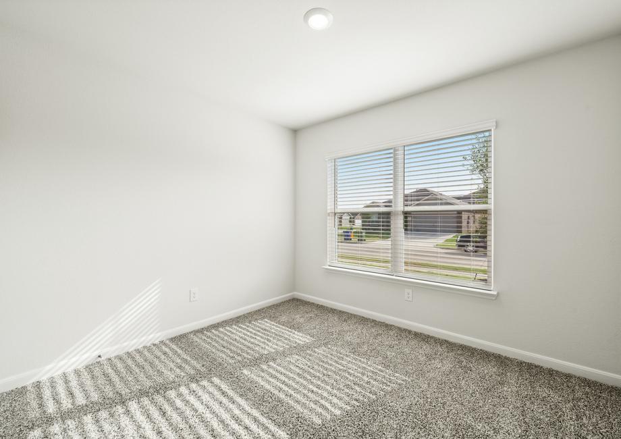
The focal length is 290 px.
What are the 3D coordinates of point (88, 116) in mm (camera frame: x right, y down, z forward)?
(-1719, -796, 2250)

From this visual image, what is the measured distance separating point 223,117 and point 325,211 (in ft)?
5.25

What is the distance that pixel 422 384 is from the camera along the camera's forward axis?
6.52 ft

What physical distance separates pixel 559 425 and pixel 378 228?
6.68 feet

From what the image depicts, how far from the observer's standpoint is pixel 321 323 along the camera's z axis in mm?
3090

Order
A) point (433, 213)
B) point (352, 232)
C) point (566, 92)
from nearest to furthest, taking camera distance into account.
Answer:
point (566, 92) < point (433, 213) < point (352, 232)

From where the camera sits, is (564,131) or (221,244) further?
(221,244)

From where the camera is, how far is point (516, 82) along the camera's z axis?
7.63ft

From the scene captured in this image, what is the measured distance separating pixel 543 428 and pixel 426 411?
23.5 inches

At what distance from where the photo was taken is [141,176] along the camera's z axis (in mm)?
2551

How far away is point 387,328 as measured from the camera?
2.95m

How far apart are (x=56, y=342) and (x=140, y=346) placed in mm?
601

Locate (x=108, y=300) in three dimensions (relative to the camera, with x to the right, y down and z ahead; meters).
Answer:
(-1.63, 0.66, 2.35)

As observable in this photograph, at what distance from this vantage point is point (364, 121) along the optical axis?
10.8ft

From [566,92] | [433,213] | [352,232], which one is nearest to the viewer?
[566,92]

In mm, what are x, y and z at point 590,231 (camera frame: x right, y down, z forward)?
(1963, 87, 2037)

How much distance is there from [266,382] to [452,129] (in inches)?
102

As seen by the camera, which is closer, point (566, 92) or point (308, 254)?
point (566, 92)

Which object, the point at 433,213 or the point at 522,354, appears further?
the point at 433,213

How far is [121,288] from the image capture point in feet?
7.97

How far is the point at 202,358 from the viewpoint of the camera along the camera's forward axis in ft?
7.69

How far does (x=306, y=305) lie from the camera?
369cm

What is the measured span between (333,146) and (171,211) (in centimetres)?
198
